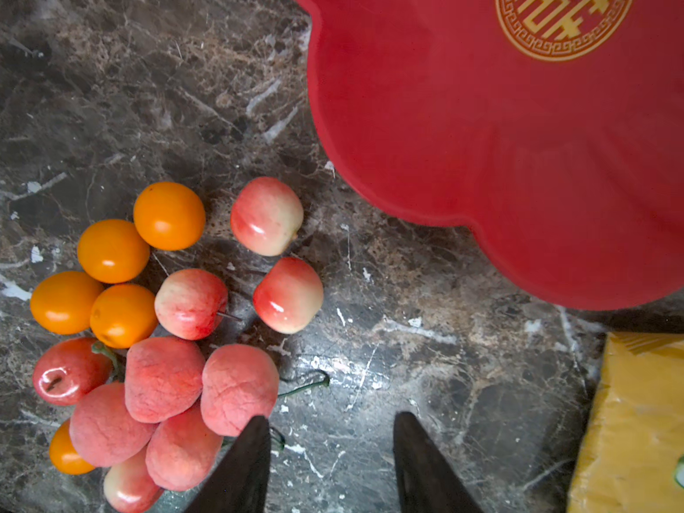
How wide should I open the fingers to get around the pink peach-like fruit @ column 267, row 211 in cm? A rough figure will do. 3
